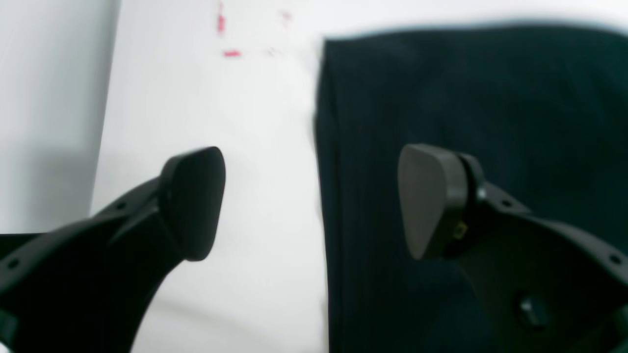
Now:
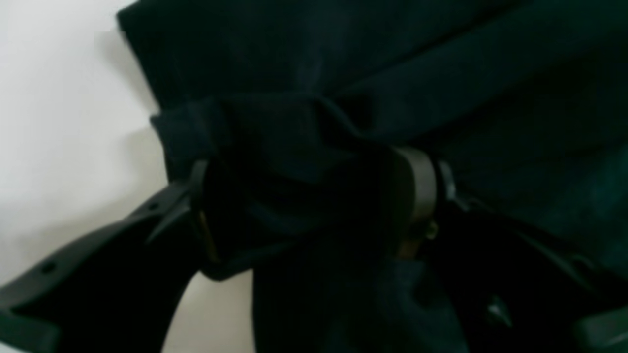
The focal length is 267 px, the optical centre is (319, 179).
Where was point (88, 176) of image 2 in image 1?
[295, 310]
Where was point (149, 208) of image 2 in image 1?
on the gripper
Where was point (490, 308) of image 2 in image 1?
on the gripper
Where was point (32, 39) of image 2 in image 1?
[291, 218]
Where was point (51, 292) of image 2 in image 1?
on the gripper
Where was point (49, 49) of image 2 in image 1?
[299, 228]
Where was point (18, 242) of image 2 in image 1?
[232, 327]
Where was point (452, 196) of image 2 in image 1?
on the gripper
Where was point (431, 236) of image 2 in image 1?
on the gripper
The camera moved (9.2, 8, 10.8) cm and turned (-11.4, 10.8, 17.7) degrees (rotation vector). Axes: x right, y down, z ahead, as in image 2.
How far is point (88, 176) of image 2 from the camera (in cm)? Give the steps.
Same point in image 1: (295, 310)
Lens distortion: small
Corrected for the turn = (295, 310) rotated by (11.4, -10.8, -17.7) degrees = (279, 260)
Shift in x = 279 - 88 = 191 px
Pixels from centre = 279 - 319 = -40 px
Depth = (focal length * move right - pixels from centre * move ahead) / shift = (267 * 9.2 - (-40) * 10.8) / 191 = (2456.4 - (-432)) / 191 = 2888.4 / 191 = 15.1 cm
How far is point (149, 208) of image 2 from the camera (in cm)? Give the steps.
Same point in image 1: it moves with the camera, so can't triangulate
Estimated depth: about 7.8 cm
